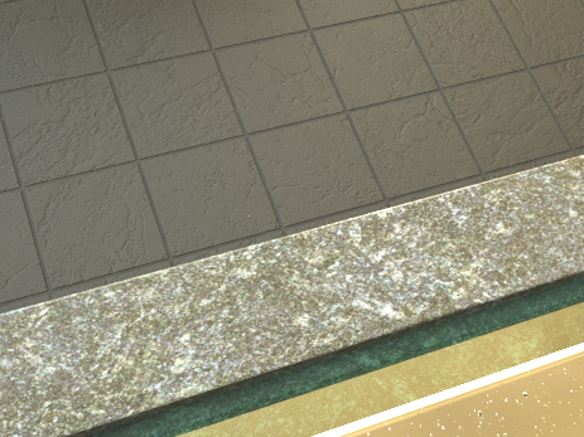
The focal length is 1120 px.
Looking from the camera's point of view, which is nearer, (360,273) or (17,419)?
(17,419)

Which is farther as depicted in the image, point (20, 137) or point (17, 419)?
point (20, 137)

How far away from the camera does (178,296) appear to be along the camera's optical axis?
1.38 m

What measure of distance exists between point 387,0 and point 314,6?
120mm

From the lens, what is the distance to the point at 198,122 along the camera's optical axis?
1592 millimetres

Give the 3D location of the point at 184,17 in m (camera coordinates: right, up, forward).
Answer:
(-0.16, 0.30, 1.68)

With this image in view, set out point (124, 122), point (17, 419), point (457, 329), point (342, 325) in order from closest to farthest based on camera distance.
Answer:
1. point (17, 419)
2. point (342, 325)
3. point (457, 329)
4. point (124, 122)

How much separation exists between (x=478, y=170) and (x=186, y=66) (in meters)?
0.45

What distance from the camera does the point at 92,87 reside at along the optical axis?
160cm

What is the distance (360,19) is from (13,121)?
0.54m

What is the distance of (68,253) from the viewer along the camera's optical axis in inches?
58.0

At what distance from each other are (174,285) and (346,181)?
1.04ft

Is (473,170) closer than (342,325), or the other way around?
(342,325)

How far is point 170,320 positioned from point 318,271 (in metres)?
0.19

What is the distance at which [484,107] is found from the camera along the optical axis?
167 centimetres

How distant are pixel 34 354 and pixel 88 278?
0.53ft

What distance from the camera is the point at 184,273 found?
1389 millimetres

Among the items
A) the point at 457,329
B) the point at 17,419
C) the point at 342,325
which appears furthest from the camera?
the point at 457,329

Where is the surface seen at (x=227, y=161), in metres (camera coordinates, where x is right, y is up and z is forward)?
(-0.09, 0.08, 1.57)

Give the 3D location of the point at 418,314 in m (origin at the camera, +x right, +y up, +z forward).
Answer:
(0.16, -0.12, 1.40)

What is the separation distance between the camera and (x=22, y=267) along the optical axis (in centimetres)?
146

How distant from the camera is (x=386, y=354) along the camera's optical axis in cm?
144

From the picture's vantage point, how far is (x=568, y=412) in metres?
0.64
